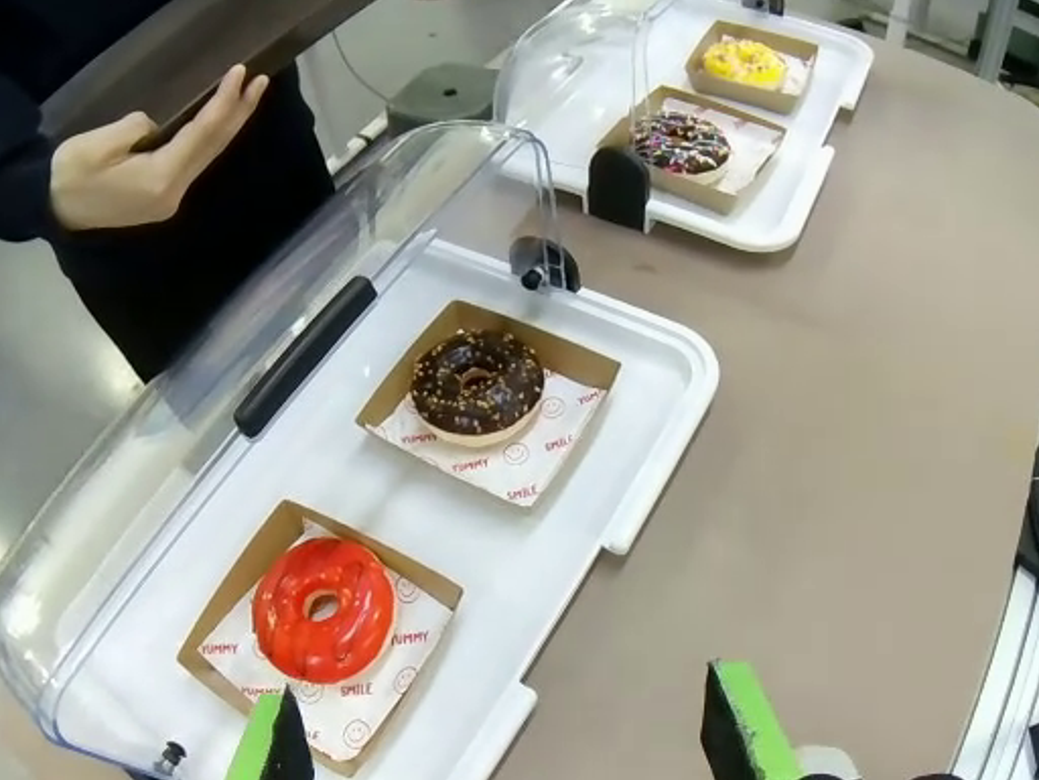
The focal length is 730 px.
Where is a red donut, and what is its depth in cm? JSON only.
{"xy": [313, 651], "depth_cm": 41.3}
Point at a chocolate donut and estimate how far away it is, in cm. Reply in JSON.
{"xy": [479, 382], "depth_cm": 49.9}
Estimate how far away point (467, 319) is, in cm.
54.3
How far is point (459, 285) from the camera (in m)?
0.569
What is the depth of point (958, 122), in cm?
65.3
